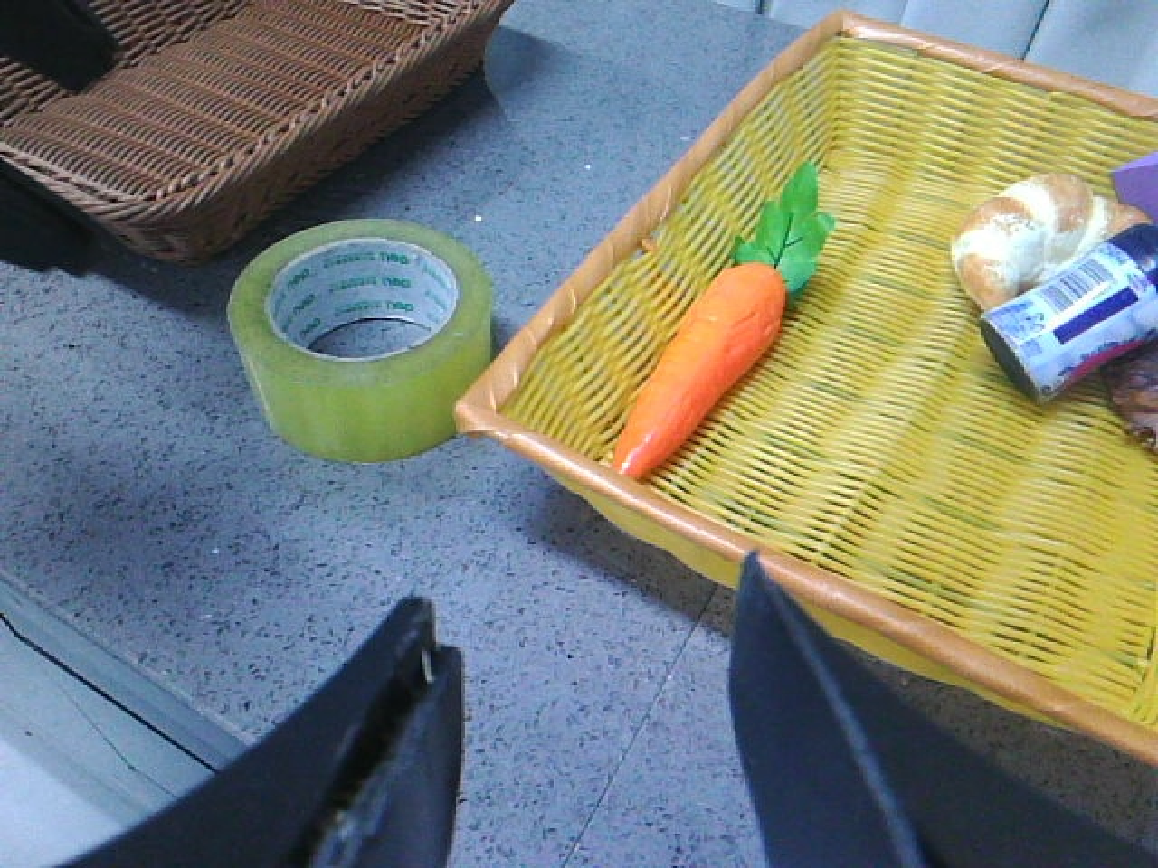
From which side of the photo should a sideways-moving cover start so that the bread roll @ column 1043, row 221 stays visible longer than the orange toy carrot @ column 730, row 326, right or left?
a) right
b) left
b) left
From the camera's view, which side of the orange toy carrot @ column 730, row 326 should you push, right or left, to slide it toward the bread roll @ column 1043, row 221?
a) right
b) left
b) left
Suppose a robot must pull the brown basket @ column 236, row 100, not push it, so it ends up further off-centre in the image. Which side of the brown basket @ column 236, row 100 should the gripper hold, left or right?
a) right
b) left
b) left
